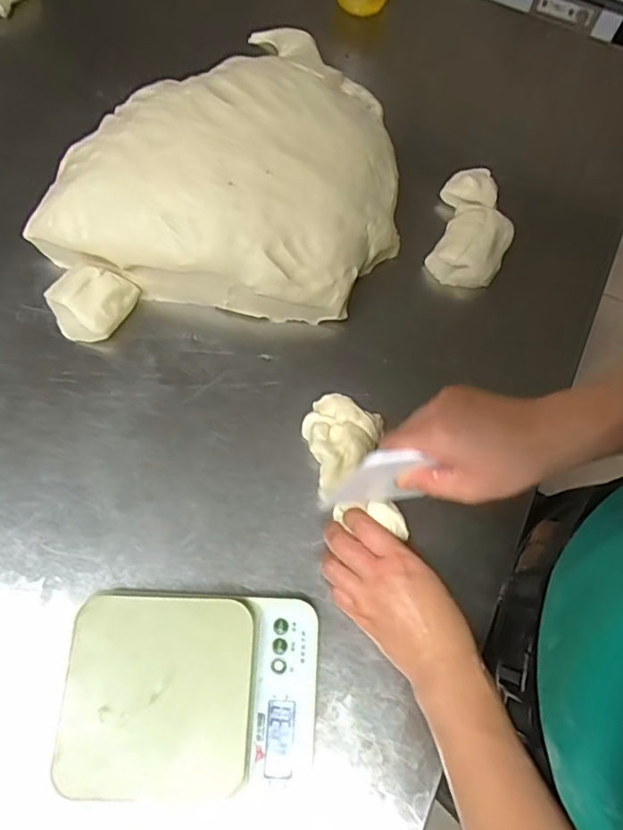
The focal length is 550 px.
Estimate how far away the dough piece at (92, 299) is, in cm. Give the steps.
Edge pixels: (118, 274), (64, 337)
Actual span ≈ 8.3 cm
Apparent span = √((118 - 64)² + (337 - 274)²) = 83 px
Depth = focal length × actual span / apparent span = 550 × 8.3 / 83 = 55.0 cm
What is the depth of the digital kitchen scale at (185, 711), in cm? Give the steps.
Edge pixels: (62, 698), (316, 698)
Actual span ≈ 19.9 cm
Apparent span = 316 - 62 = 254 px
Depth = focal length × actual span / apparent span = 550 × 19.9 / 254 = 43.1 cm
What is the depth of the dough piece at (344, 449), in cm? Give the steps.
Edge pixels: (383, 422), (317, 490)
Actual span ≈ 8.8 cm
Apparent span = √((383 - 317)² + (490 - 422)²) = 95 px
Depth = focal length × actual span / apparent span = 550 × 8.8 / 95 = 50.9 cm
